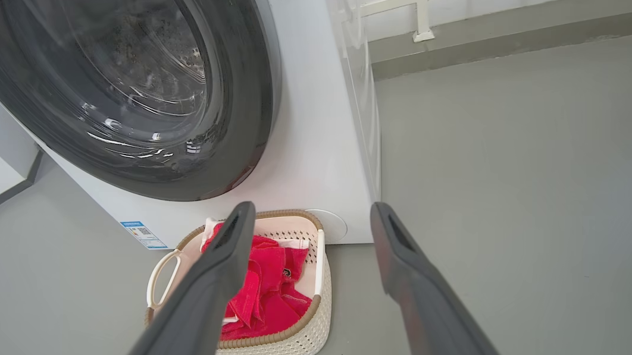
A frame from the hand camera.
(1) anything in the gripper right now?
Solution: No, the jaws are open and not holding anything.
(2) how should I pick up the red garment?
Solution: Pinch a raised fold of the fabric and lift slowly so it doesn't snag on the rim.
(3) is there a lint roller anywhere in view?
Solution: No, there's no lint roller in view.
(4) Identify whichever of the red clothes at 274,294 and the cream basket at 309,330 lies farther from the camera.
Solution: The red clothes
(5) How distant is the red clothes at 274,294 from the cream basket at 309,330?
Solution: 110 millimeters
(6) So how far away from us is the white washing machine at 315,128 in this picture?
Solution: 418 millimeters
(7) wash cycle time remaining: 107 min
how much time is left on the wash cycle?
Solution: 107 min
